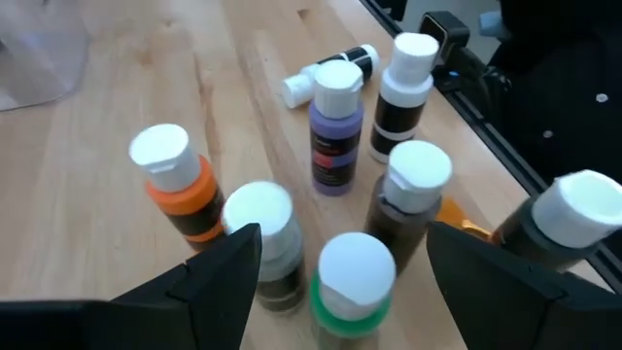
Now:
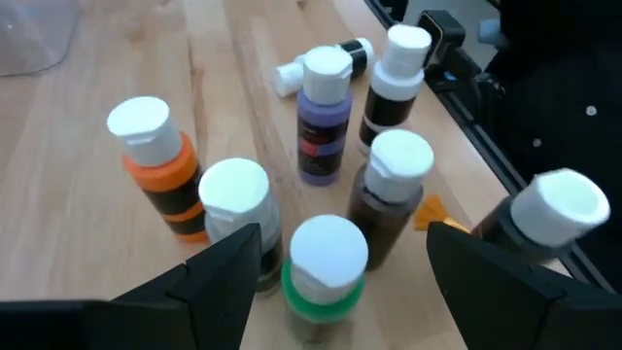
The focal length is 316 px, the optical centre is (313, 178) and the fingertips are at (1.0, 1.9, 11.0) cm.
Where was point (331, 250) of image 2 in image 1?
[359, 268]
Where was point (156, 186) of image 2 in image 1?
[179, 209]
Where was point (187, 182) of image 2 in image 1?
[207, 204]
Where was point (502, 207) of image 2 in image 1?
[523, 210]
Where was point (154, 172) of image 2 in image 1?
[176, 197]
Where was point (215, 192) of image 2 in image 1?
[240, 216]
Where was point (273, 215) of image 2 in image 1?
[296, 235]
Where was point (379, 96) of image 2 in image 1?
[389, 104]
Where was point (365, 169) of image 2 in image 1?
[383, 181]
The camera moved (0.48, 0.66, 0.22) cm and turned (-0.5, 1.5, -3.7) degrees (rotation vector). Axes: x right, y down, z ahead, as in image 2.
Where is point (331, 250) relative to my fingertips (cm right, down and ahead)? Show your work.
Same point in image 1: (359, 268)
Lens distortion: small
With the camera's turn undone = (359, 268) rotated by (0.5, -1.5, 3.7) degrees = (345, 267)
Disparity in y = 267 - 250 = 17 px
Pixels from centre = 267 - 178 = 89 px
Depth = (focal length * move down - pixels from centre * move ahead) / disparity = (316 * 0.66 - 89 * 0.22) / 17 = (208.56 - 19.58) / 17 = 188.98 / 17 = 11.1 cm
Right of the camera = (x - centre x) * depth / focal length = (331 - 313) * 11.1 / 316 = 0.6 cm
Down from the camera = (y - centre y) * depth / focal length = (250 - 178) * 11.1 / 316 = 2.5 cm
From the fingertips = (right, down, depth) - fingertips = (0.6, 2.5, 11.1) - (1.0, 1.9, 11.0) = (-0.4, 0.6, 0.1) cm
Would closing now pinch that exact spot? yes
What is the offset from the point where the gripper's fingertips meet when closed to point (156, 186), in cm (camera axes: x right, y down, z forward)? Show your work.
Same point in image 1: (179, 209)
Lens distortion: small
With the camera's turn undone = (179, 209) rotated by (0.5, -1.5, 3.7) degrees = (168, 197)
Disparity in x = 168 - 156 = 12 px
Pixels from centre = 168 - 313 = -145 px
Depth = (focal length * move right - pixels from centre * move ahead) / disparity = (316 * 0.48 - (-145) * 0.22) / 12 = (151.68 - (-31.9)) / 12 = 183.58 / 12 = 15.3 cm
Right of the camera = (x - centre x) * depth / focal length = (156 - 313) * 15.3 / 316 = -7.6 cm
Down from the camera = (y - centre y) * depth / focal length = (186 - 178) * 15.3 / 316 = 0.4 cm
From the fingertips = (right, down, depth) - fingertips = (-7.6, 0.4, 15.3) - (1.0, 1.9, 11.0) = (-8.6, -1.5, 4.3) cm
Would closing now pinch that exact spot? no
